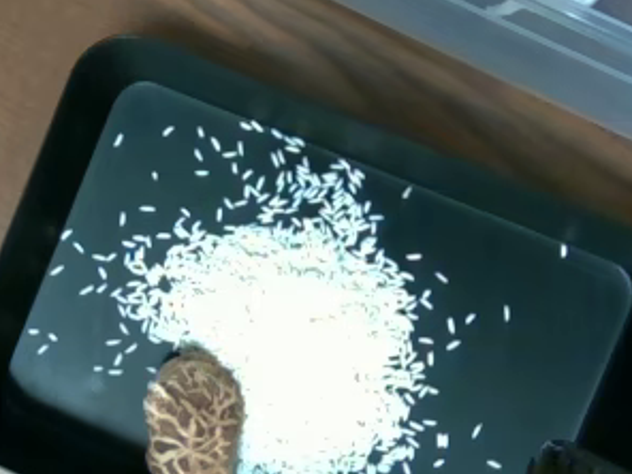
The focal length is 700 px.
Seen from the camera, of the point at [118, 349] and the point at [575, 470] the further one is the point at [118, 349].
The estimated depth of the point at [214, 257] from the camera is 12.3 inches.
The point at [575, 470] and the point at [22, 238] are 9.9 inches apart.
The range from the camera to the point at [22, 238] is 11.2 inches.
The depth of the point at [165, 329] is 12.2 inches.
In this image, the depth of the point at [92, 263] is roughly 12.2 inches.
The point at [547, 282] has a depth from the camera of 12.8 inches.
